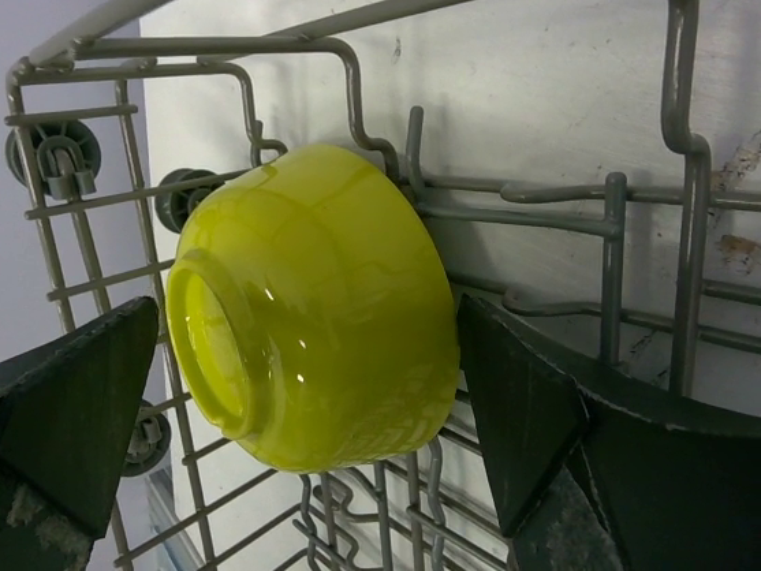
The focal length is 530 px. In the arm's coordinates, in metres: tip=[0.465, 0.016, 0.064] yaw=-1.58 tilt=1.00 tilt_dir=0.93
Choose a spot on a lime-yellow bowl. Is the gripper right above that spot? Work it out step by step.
Lime-yellow bowl: at (310, 308)
Where the gripper would land: (303, 335)
Offset right in the image ≈ 0.018 m
Offset up in the image ≈ 0.018 m
Image right, in the arm's axes = (cos(yaw), sin(yaw)) = (cos(-1.58), sin(-1.58)) = (-0.009, -1.000)
Image up, in the arm's axes = (-sin(yaw), cos(yaw)) = (1.000, -0.009)
Move = offset right * image right + offset up * image up = 0.018 * (-0.009, -1.000) + 0.018 * (1.000, -0.009) = (0.018, -0.018) m
Target = tip + move = (0.465, 0.016) + (0.018, -0.018) = (0.483, -0.002) m
Length of the move = sqrt(0.018^2 + (-0.018)^2) = 0.025 m
Lined up (within 0.02 m)? 0.025 >= 0.02, so no
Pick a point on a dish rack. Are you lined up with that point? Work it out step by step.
Dish rack: at (58, 171)
Where the gripper would land: (303, 335)
Offset right in the image ≈ -0.086 m
Offset up in the image ≈ 0.037 m
Image right, in the arm's axes = (cos(yaw), sin(yaw)) = (cos(-1.58), sin(-1.58)) = (-0.009, -1.000)
Image up, in the arm's axes = (-sin(yaw), cos(yaw)) = (1.000, -0.009)
Move = offset right * image right + offset up * image up = -0.086 * (-0.009, -1.000) + 0.037 * (1.000, -0.009) = (0.038, 0.086) m
Target = tip + move = (0.465, 0.016) + (0.038, 0.086) = (0.503, 0.102) m
Length of the move = sqrt(0.038^2 + 0.086^2) = 0.094 m
Lined up (within 0.02 m)? 0.094 >= 0.02, so no
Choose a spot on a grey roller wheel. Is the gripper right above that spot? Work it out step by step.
Grey roller wheel: at (152, 435)
Where the gripper would land: (303, 335)
Offset right in the image ≈ -0.084 m
Offset up in the image ≈ -0.076 m
Image right, in the arm's axes = (cos(yaw), sin(yaw)) = (cos(-1.58), sin(-1.58)) = (-0.009, -1.000)
Image up, in the arm's axes = (-sin(yaw), cos(yaw)) = (1.000, -0.009)
Move = offset right * image right + offset up * image up = -0.084 * (-0.009, -1.000) + (-0.076) * (1.000, -0.009) = (-0.075, 0.085) m
Target = tip + move = (0.465, 0.016) + (-0.075, 0.085) = (0.390, 0.101) m
Length of the move = sqrt((-0.075)^2 + 0.085^2) = 0.113 m
Lined up (within 0.02 m)? 0.113 >= 0.02, so no
